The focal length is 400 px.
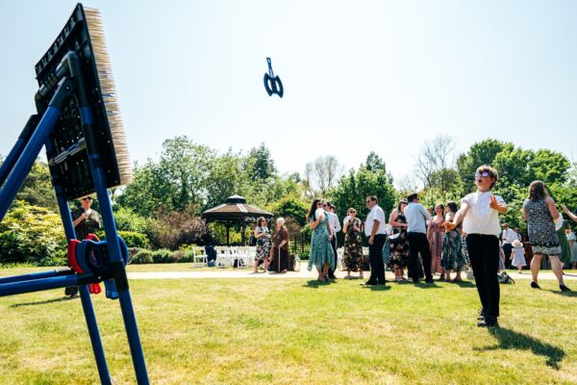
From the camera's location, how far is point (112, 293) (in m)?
1.94

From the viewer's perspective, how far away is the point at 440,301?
5789mm

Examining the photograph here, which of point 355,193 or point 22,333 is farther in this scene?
point 355,193

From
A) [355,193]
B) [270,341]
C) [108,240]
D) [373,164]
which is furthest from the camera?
[373,164]

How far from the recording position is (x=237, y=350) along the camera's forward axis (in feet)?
11.3

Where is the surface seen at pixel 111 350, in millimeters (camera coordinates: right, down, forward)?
(-1566, 1396, 3504)

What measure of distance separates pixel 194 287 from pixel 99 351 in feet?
18.6

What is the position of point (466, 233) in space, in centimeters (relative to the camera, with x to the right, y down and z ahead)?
(214, 49, 476)

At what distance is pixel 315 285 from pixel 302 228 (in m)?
23.3

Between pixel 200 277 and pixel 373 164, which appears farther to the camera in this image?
pixel 373 164

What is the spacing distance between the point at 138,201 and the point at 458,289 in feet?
123

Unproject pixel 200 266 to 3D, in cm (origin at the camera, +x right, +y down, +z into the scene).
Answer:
(-378, 316, 1706)

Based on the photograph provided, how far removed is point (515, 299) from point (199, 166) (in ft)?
119

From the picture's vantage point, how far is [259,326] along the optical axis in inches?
170

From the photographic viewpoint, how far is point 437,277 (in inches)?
407

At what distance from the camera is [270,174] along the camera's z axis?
73250 mm

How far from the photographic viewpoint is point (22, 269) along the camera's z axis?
14266 millimetres

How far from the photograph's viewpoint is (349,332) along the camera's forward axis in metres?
3.97

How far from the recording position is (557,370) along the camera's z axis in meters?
2.90

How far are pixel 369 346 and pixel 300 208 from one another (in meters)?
31.7

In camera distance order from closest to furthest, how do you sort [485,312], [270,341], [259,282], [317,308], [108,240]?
[108,240], [270,341], [485,312], [317,308], [259,282]

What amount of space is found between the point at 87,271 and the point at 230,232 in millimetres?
30652

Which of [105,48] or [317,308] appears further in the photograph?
[317,308]
